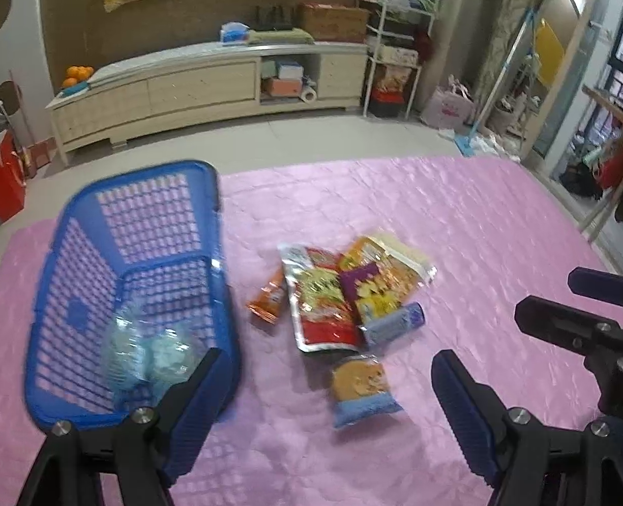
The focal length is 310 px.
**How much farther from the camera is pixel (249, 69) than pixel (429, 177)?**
30.6 inches.

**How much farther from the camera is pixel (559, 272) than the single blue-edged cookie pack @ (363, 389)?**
5.8 inches.

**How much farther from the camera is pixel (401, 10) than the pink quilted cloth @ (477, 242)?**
31.1 inches.

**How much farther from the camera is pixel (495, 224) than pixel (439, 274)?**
3.2 inches.

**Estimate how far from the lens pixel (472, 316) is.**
13.9 inches.

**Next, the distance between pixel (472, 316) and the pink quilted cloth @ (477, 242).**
5.6 inches.

